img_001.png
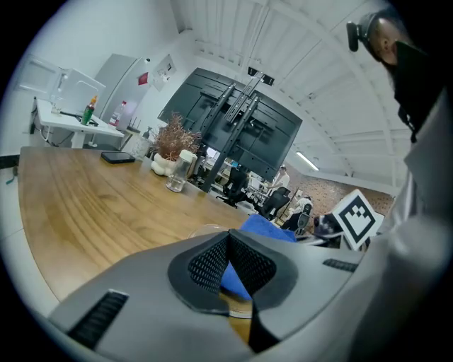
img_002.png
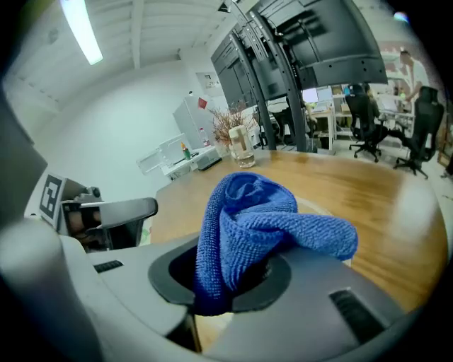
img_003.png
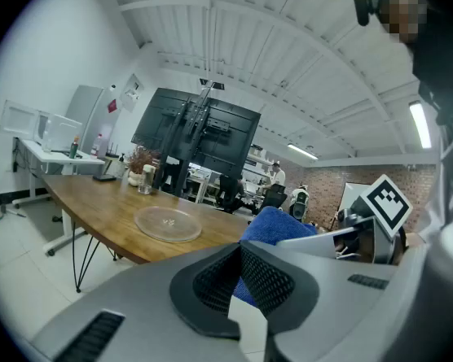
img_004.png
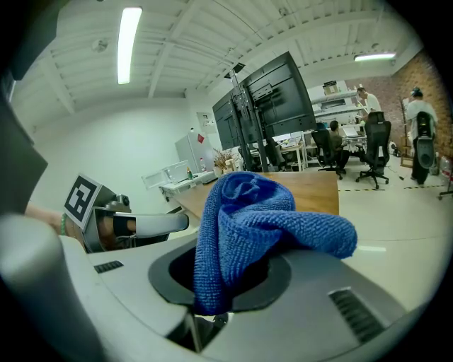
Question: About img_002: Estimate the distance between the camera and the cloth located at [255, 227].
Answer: roughly 0.067 meters

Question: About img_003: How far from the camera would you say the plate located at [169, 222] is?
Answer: roughly 0.448 meters

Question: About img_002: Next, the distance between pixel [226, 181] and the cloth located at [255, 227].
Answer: roughly 0.051 meters

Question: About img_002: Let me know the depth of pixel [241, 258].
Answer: roughly 0.062 meters

